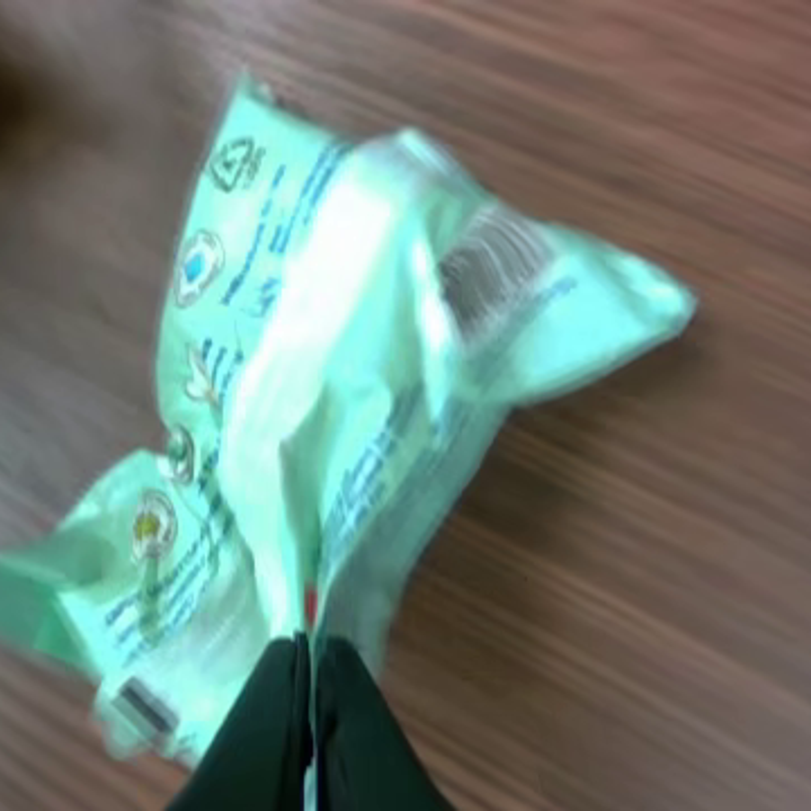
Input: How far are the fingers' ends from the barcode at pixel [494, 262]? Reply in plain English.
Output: Measured at the fingertips, my distance to the barcode at pixel [494, 262] is 67 millimetres.
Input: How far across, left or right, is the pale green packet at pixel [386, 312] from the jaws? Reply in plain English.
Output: The lateral move that lines the hand up with the pale green packet at pixel [386, 312] is 11 millimetres right.
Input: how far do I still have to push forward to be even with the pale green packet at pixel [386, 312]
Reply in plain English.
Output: To be level with the pale green packet at pixel [386, 312], the gripper must still advance 33 millimetres.
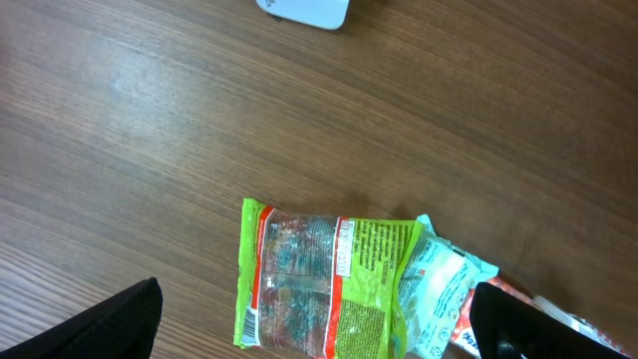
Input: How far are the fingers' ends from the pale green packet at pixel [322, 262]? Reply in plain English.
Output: Measured at the fingertips, my distance to the pale green packet at pixel [322, 262] is 180 millimetres.
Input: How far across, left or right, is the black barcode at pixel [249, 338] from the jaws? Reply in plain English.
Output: The lateral move that lines the hand up with the black barcode at pixel [249, 338] is 59 millimetres left.
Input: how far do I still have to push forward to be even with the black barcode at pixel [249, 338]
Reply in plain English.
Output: To be level with the black barcode at pixel [249, 338], the gripper must still advance 126 millimetres.
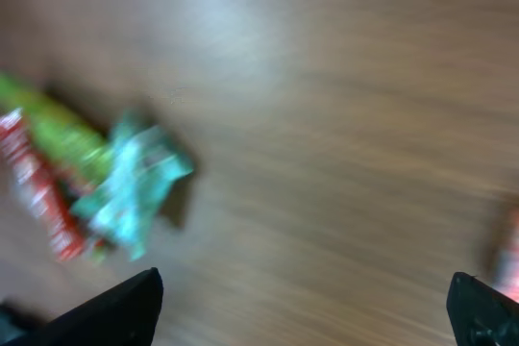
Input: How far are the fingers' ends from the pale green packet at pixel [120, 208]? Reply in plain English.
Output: Measured at the fingertips, my distance to the pale green packet at pixel [120, 208] is 263 millimetres.
